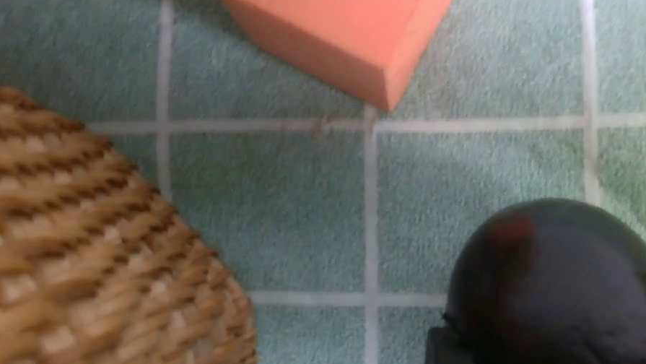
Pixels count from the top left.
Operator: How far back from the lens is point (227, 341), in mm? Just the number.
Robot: 123
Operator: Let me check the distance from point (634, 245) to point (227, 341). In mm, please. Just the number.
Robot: 75
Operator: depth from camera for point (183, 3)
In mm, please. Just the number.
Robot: 157
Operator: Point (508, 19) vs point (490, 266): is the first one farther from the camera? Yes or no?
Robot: Yes.
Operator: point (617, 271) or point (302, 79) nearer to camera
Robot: point (617, 271)
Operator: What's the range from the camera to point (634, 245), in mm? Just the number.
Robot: 109
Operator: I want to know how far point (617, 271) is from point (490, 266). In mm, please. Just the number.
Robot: 20
